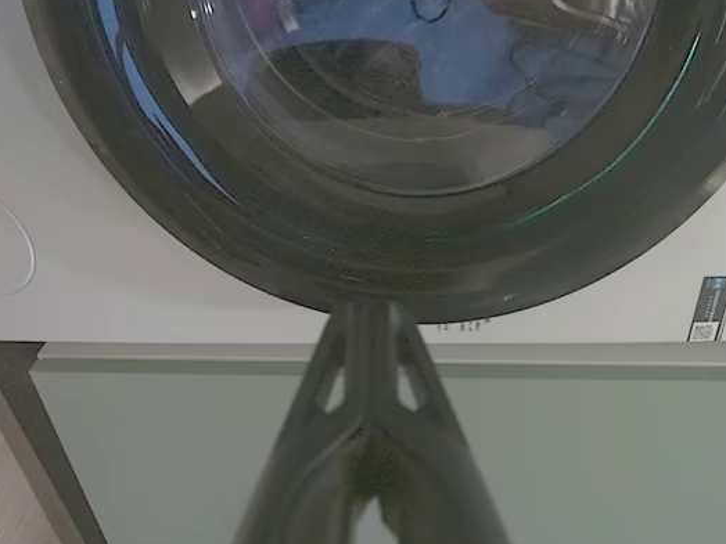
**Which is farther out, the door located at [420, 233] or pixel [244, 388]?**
pixel [244, 388]

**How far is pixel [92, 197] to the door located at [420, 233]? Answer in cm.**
26.2 cm

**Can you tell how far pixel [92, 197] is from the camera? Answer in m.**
0.545 m

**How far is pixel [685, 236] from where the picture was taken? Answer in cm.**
49.9 cm

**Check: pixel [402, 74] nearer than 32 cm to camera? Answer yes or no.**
no

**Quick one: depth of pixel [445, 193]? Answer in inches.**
19.9 in

